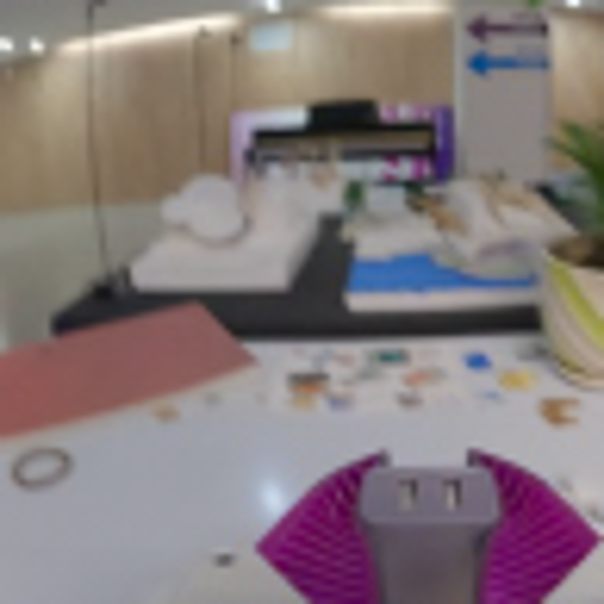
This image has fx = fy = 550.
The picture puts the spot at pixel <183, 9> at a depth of 4.62 m.
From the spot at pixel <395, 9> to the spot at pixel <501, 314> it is 5.17 m.
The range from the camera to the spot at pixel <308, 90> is 5.45 m.
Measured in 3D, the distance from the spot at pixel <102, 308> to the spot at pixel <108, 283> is 0.11 m.
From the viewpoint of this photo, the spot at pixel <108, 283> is 1.10 m away.
